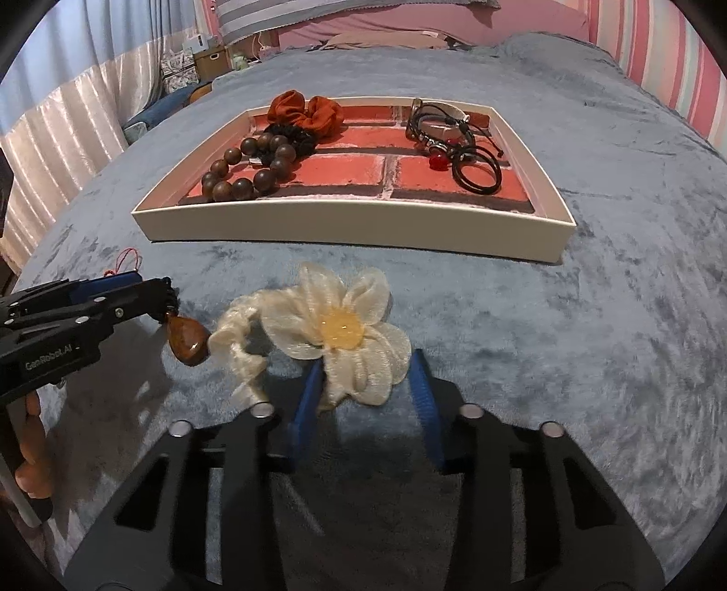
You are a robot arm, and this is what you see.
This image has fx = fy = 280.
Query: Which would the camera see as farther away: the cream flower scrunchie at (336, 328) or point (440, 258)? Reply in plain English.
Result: I'd go with point (440, 258).
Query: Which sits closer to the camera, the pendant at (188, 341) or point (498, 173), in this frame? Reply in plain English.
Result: The pendant at (188, 341) is the nearer one.
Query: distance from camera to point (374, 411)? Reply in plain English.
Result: The depth is 4.5 inches.
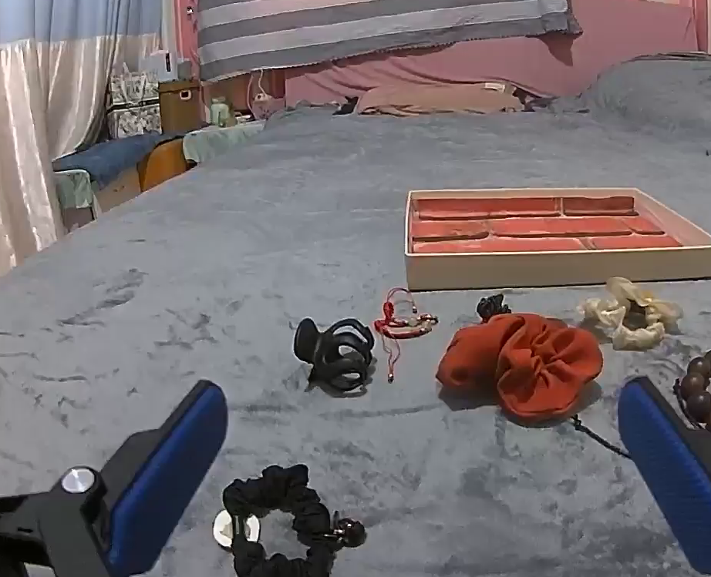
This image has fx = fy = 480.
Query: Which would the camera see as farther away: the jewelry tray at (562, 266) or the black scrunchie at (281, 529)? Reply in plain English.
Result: I'd go with the jewelry tray.
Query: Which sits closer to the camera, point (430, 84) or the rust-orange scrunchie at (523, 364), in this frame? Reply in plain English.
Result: The rust-orange scrunchie at (523, 364) is the nearer one.
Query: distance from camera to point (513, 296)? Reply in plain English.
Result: The depth is 16.0 inches.
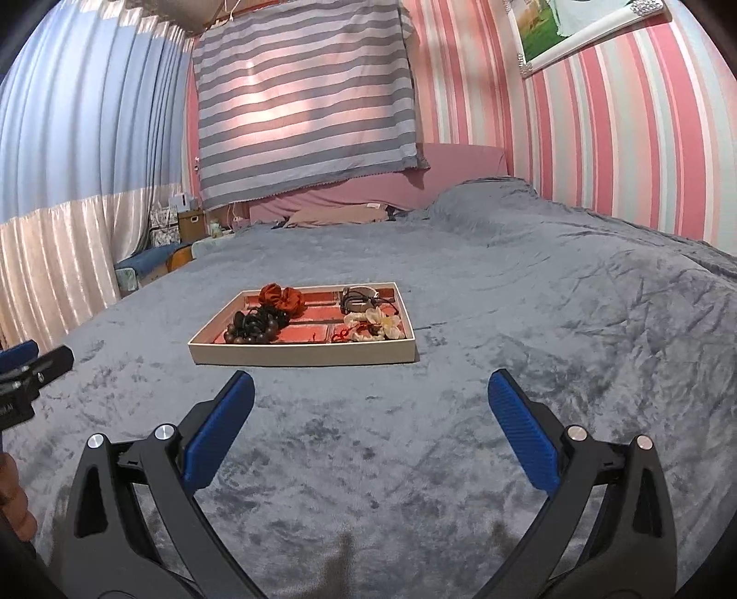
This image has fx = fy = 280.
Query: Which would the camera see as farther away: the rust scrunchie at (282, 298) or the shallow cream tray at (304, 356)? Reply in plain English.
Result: I'd go with the rust scrunchie.
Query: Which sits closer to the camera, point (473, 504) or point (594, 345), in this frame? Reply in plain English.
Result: Point (473, 504) is the nearer one.
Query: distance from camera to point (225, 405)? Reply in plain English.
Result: The depth is 3.3 inches.
